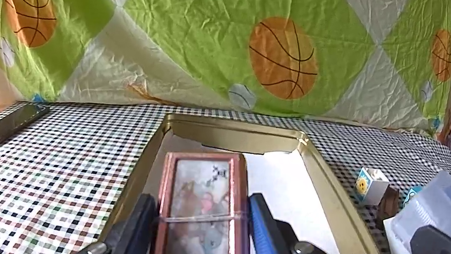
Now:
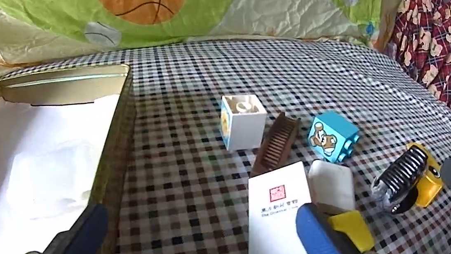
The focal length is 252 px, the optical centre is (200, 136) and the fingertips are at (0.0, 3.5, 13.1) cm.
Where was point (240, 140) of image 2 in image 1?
[371, 198]
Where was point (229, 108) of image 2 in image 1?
[368, 175]
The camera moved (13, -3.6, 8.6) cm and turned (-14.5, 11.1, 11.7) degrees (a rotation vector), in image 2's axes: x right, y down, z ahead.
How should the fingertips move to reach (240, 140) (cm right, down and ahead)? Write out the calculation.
In image 1: (371, 198)
Lens distortion: too large to triangulate
Estimated depth ≈ 21.6 cm
Right of the camera = (x - centre x) · depth / focal length = (240 - 200) · 21.6 / 252 = 3.4 cm
Down from the camera = (y - centre y) · depth / focal length = (140 - 136) · 21.6 / 252 = 0.3 cm
From the fingertips = (right, down, depth) - fingertips = (3.4, 0.3, 21.6) - (0.0, 3.5, 13.1) = (3.4, -3.2, 8.5) cm
Is that point where the fingertips would close? no
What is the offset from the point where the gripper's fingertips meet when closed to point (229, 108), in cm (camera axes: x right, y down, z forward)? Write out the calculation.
In image 1: (368, 175)
Lens distortion: too large to triangulate
Estimated depth ≈ 20.6 cm
Right of the camera = (x - centre x) · depth / focal length = (229 - 200) · 20.6 / 252 = 2.4 cm
Down from the camera = (y - centre y) · depth / focal length = (108 - 136) · 20.6 / 252 = -2.3 cm
From the fingertips = (right, down, depth) - fingertips = (2.4, -2.3, 20.6) - (0.0, 3.5, 13.1) = (2.4, -5.8, 7.5) cm
Is that point where the fingertips would close? no
